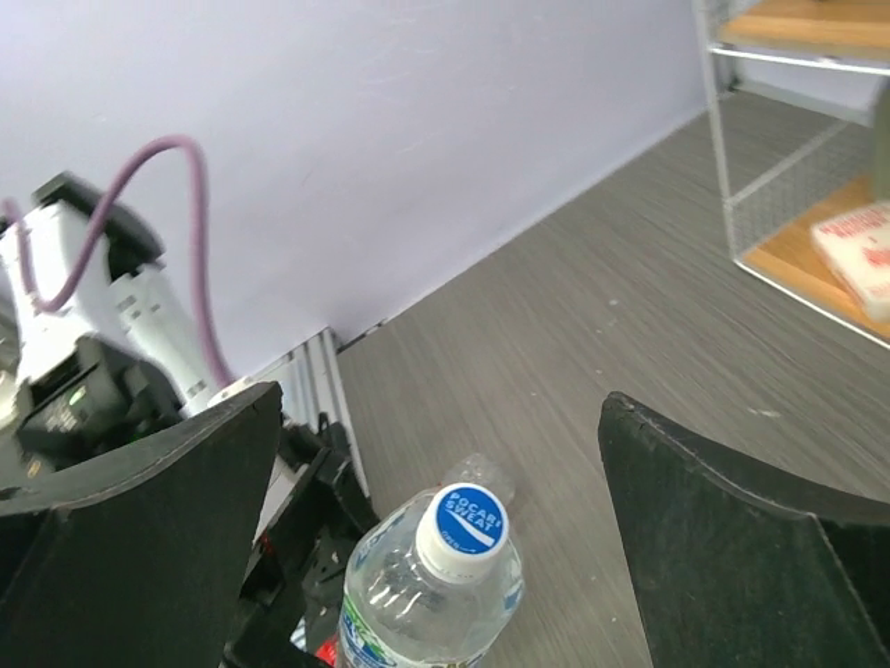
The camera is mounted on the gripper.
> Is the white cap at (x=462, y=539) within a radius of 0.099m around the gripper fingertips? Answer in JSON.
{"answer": true}
